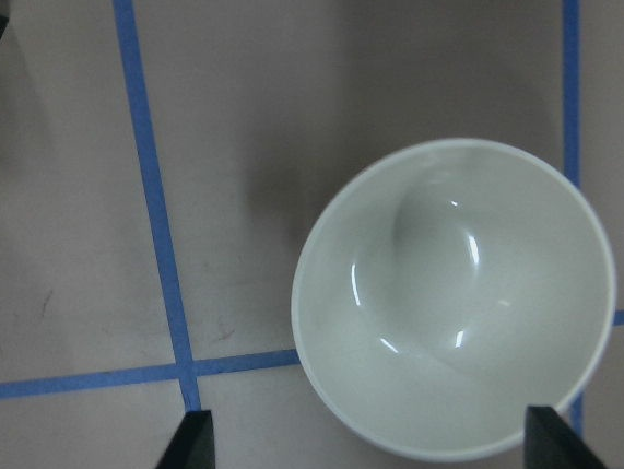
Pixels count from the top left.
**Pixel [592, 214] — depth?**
Approximately 22.5 centimeters.

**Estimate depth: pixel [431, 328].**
Approximately 30.0 centimeters.

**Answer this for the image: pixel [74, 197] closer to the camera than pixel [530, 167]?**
No.

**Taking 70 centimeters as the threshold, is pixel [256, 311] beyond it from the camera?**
No.

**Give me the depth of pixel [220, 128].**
Approximately 27.4 centimeters.

